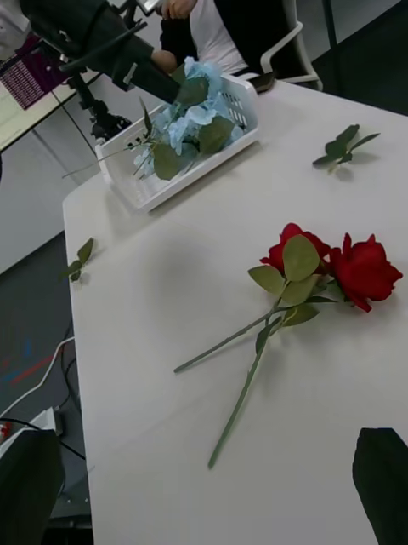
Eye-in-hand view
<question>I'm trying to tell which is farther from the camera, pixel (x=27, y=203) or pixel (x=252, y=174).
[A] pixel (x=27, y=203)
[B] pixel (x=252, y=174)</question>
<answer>[A] pixel (x=27, y=203)</answer>
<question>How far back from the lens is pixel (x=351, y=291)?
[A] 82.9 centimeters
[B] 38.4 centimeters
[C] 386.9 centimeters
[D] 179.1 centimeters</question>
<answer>[B] 38.4 centimeters</answer>
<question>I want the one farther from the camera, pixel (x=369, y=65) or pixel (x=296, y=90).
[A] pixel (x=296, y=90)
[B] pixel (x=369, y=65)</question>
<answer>[B] pixel (x=369, y=65)</answer>
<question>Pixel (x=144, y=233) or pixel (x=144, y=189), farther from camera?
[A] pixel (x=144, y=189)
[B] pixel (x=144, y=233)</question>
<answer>[A] pixel (x=144, y=189)</answer>
